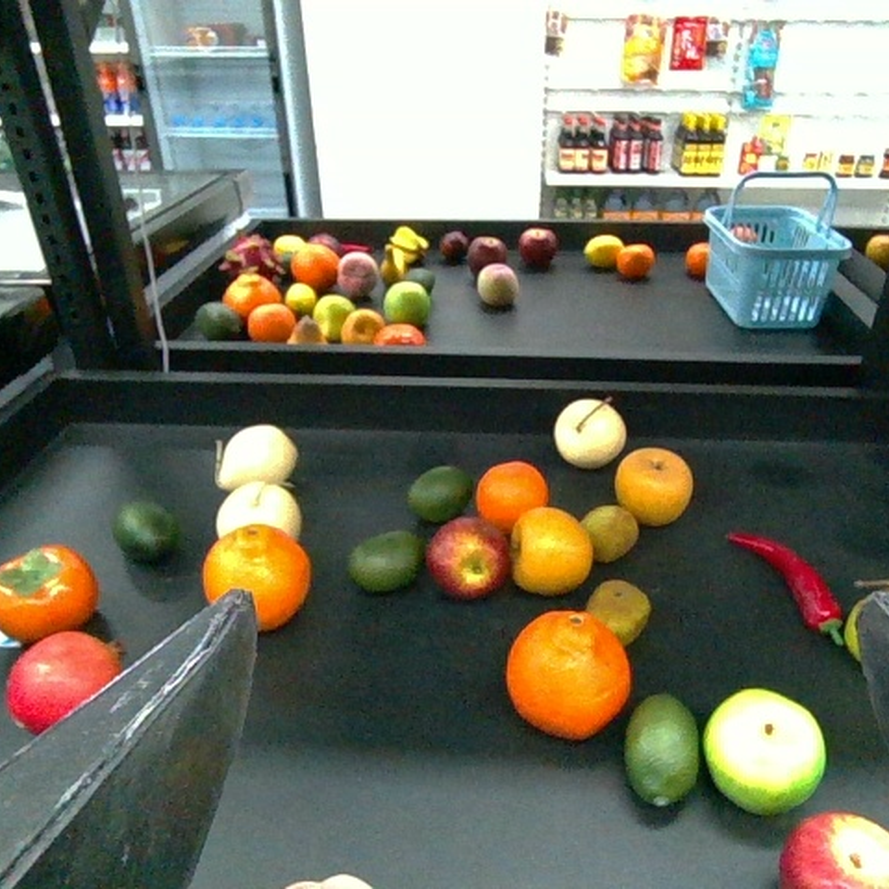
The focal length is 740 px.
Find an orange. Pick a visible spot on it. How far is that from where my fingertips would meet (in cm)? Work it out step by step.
Where the fingertips would meet: at (547, 619), depth ≈ 10.0 cm
Orange: at (565, 673), depth ≈ 56.3 cm
Forward = object depth - fingertip depth = 56.3 - 10.0 = 46.3 cm
Right of the fingertips ≈ 5.0 cm
Down from the fingertips ≈ 14.5 cm
Straight-line distance = sqrt(forward^2 + right^2 + down^2) = sqrt(46.3^2 + 5.0^2 + 14.5^2) = 48.8 cm
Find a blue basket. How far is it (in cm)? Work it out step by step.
Position in the image: (778, 265)
Edges: (710, 250), (851, 250)
Apparent span = 851 - 710 = 141 px
Actual span ≈ 26.6 cm
Depth = focal length * actual span / apparent span = 740 * 26.6 / 141 = 139.6 cm
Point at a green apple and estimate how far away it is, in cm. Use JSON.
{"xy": [763, 751], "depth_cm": 52.6}
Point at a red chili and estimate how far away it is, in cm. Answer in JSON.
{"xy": [791, 576], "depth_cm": 73.2}
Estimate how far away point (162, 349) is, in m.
1.048
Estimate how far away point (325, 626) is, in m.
0.692
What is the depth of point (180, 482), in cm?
89.4
